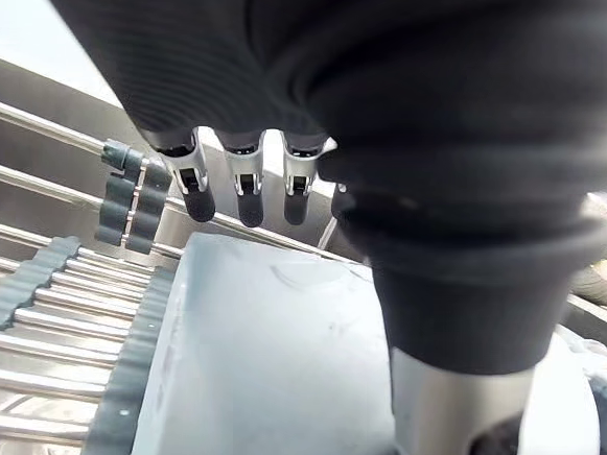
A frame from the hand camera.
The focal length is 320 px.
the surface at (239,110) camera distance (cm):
8.0
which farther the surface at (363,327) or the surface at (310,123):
surface at (363,327)
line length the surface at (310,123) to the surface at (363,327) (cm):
6.5
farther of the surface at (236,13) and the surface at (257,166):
surface at (257,166)
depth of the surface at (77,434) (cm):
9.7
